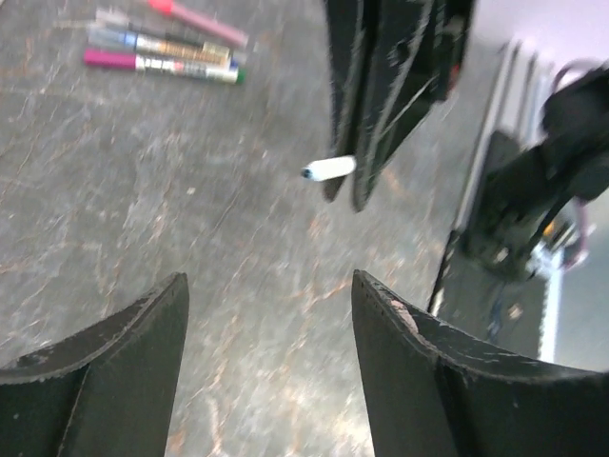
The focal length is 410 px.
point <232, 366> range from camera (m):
0.283
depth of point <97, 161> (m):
0.307
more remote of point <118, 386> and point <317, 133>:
point <317, 133>
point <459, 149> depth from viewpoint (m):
0.481
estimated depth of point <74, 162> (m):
0.299
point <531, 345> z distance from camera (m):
0.390
